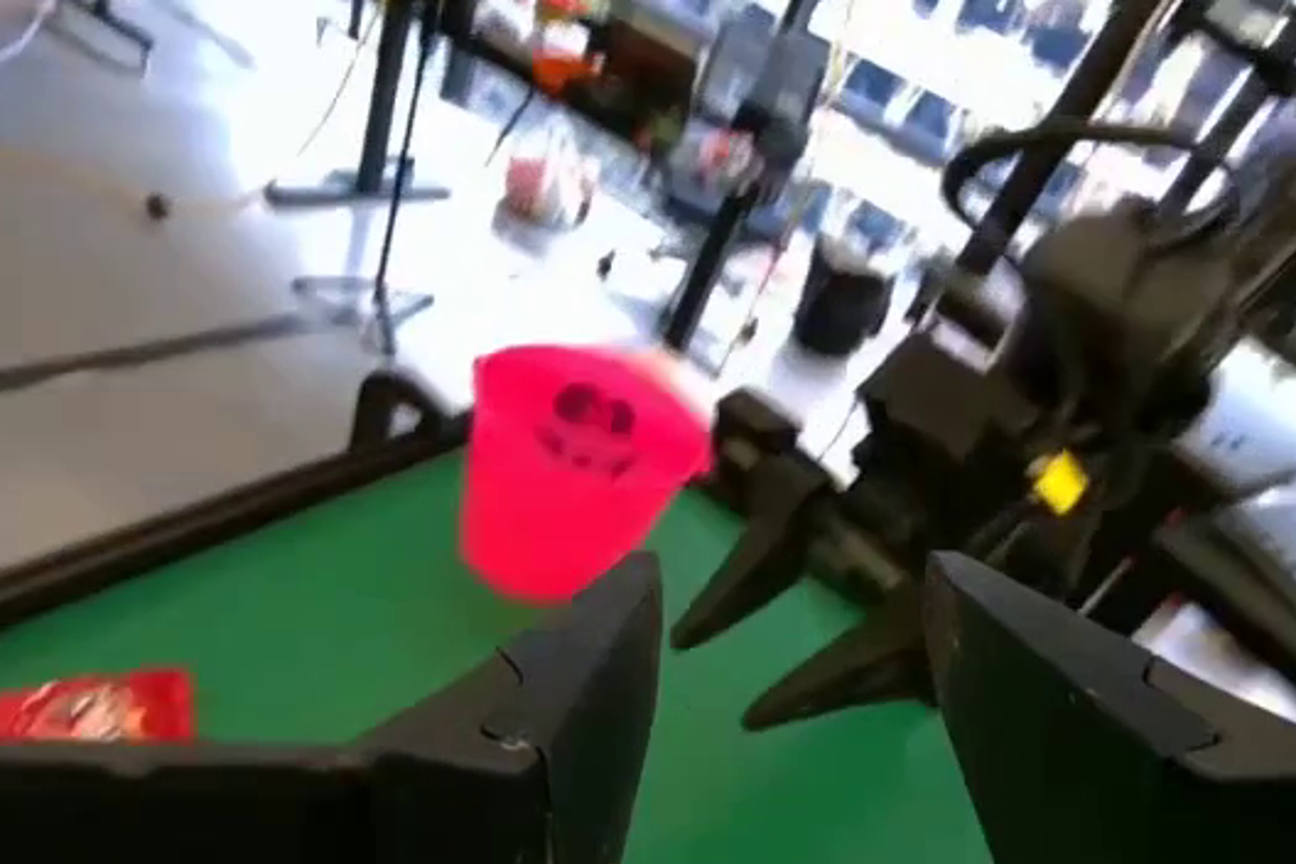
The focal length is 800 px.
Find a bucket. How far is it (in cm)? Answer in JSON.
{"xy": [587, 438], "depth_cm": 55.2}
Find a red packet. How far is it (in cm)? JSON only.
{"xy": [131, 708], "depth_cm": 34.1}
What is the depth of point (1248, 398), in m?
0.991
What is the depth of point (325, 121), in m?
3.100
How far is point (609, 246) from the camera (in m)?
3.215
